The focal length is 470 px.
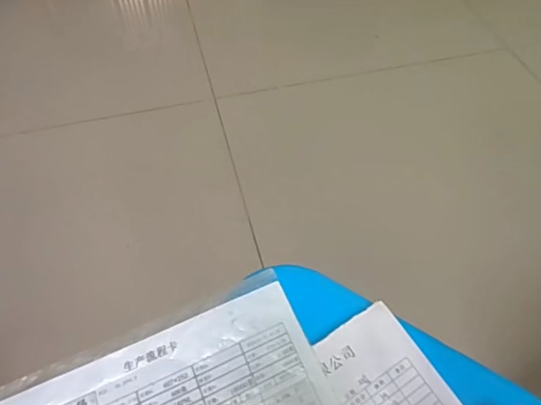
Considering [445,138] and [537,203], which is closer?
[537,203]

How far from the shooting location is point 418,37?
1203mm

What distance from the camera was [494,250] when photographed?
1.029 meters

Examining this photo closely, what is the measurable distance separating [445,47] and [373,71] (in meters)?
0.195

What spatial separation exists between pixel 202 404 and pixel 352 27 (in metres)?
1.116

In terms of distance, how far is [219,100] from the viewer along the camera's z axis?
107.1cm

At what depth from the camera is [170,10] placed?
4.992 ft

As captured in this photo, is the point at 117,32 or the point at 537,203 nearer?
the point at 537,203

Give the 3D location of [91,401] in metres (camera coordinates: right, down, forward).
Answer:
(-0.119, 0.130, 0.335)

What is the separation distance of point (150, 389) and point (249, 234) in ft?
1.917

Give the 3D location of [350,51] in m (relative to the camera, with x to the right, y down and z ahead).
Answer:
(0.209, -0.397, 1.200)

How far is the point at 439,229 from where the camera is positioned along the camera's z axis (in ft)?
3.619

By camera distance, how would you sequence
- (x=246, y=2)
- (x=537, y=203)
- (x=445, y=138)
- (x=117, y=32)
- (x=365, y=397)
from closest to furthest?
1. (x=365, y=397)
2. (x=537, y=203)
3. (x=445, y=138)
4. (x=246, y=2)
5. (x=117, y=32)

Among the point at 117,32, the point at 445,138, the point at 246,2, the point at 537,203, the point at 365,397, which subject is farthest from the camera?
the point at 117,32

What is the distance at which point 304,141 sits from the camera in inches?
44.32

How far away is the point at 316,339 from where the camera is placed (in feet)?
1.194

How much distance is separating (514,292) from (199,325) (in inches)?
32.91

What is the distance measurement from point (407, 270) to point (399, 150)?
27.8 centimetres

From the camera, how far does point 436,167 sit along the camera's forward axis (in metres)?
1.094

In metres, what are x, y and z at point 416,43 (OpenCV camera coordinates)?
(0.382, -0.418, 1.196)

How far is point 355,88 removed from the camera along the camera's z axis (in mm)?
1150

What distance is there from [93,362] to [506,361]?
0.837 metres

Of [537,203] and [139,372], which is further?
[537,203]
